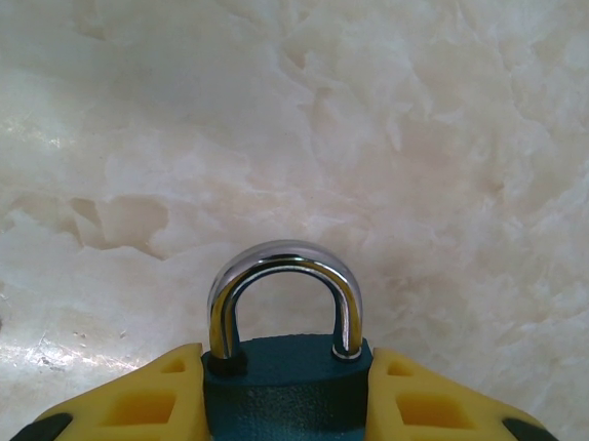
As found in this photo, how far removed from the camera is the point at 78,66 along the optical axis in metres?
0.156

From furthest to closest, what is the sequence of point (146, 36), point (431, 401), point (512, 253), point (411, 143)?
1. point (512, 253)
2. point (411, 143)
3. point (146, 36)
4. point (431, 401)

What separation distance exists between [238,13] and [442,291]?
198 mm

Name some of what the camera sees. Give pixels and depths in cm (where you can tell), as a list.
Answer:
- chrome shackle (284,275)
- teal padlock (284,393): 7.9 cm

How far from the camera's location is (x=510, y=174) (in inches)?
10.23

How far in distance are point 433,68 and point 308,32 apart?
7.6cm

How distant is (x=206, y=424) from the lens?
61 millimetres

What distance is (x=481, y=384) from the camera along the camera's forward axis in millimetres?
294

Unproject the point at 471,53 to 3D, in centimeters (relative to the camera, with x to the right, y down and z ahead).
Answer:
(9.9, -9.3, 22.8)

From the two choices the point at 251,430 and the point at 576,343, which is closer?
the point at 251,430

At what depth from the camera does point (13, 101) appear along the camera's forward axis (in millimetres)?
150

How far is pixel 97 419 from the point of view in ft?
0.201

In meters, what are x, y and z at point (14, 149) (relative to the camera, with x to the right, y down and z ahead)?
(-0.109, -0.028, 0.153)

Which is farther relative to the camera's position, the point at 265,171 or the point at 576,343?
the point at 576,343

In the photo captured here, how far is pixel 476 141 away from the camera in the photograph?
24.3 cm

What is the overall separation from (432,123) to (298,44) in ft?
0.294

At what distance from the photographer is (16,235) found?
15.9cm
